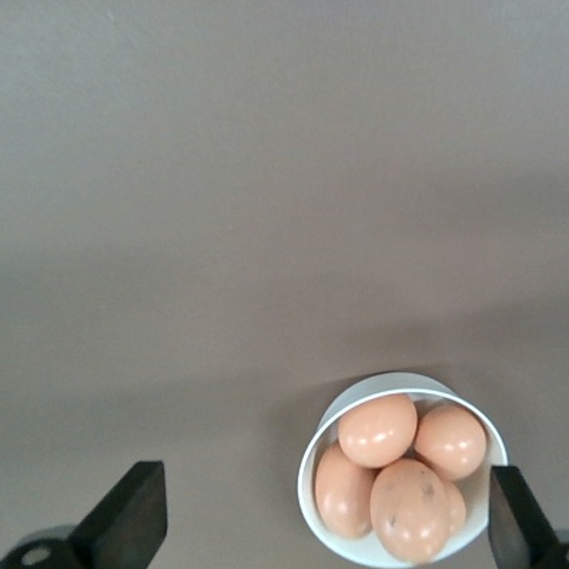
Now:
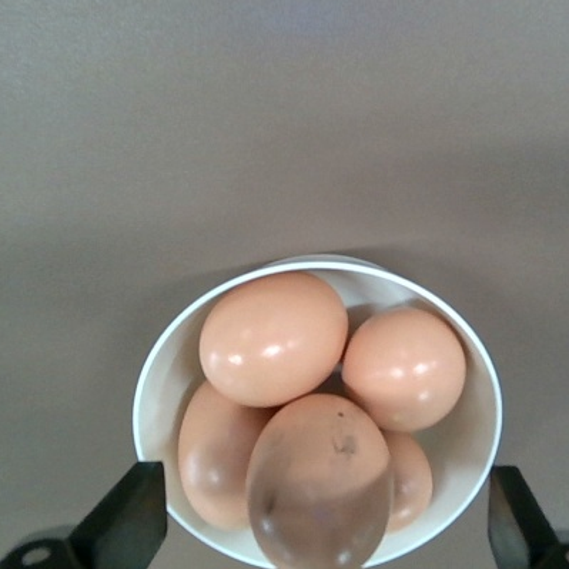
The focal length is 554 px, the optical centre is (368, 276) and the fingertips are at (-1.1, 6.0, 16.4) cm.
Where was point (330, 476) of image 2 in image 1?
[422, 506]
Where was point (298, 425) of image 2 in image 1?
[401, 478]
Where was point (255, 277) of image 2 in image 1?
[375, 399]
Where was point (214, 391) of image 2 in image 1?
[345, 459]
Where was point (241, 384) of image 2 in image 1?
[364, 455]
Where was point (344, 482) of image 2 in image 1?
[430, 510]
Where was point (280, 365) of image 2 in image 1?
[385, 444]
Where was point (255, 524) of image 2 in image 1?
[382, 532]
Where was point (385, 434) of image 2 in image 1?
[443, 482]
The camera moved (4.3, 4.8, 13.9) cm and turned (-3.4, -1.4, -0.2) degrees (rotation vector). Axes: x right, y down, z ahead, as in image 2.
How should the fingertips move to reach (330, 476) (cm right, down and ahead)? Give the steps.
In image 1: (422, 506)
Lens distortion: small
Without the rotation = (422, 506) rotated by (3.4, 1.4, 0.2) degrees = (434, 469)
Shift in x = 434 - 330 = 104 px
Pixels from centre = 434 - 368 = 66 px
Depth = (focal length · move right - pixels from centre · move ahead) / shift = (554 · 4.3 - 66 · 13.9) / 104 = (2382.2 - 917.4) / 104 = 1464.8 / 104 = 14.1 cm
Right of the camera = (x - centre x) · depth / focal length = (330 - 368) · 14.1 / 554 = -1.0 cm
Down from the camera = (y - centre y) · depth / focal length = (476 - 276) · 14.1 / 554 = 5.1 cm
Offset = (right, down, depth) - fingertips = (-1.0, 5.1, 14.1) - (-1.1, 6.0, 16.4) = (0.1, -0.9, -2.3) cm
Would the fingertips close on that exact spot? maybe
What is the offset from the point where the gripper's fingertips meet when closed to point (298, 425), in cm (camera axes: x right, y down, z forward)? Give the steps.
In image 1: (401, 478)
Lens distortion: small
Without the rotation = (401, 478) rotated by (3.4, 1.4, 0.2) degrees = (413, 442)
Shift in x = 413 - 298 = 115 px
Pixels from centre = 413 - 368 = 45 px
Depth = (focal length · move right - pixels from centre · move ahead) / shift = (554 · 4.3 - 45 · 13.9) / 115 = (2382.2 - 625.5) / 115 = 1756.7 / 115 = 15.3 cm
Right of the camera = (x - centre x) · depth / focal length = (298 - 368) · 15.3 / 554 = -1.9 cm
Down from the camera = (y - centre y) · depth / focal length = (425 - 276) · 15.3 / 554 = 4.1 cm
Offset = (right, down, depth) - fingertips = (-1.9, 4.1, 15.3) - (-1.1, 6.0, 16.4) = (-0.8, -1.9, -1.1) cm
Would the fingertips close on that exact spot? no
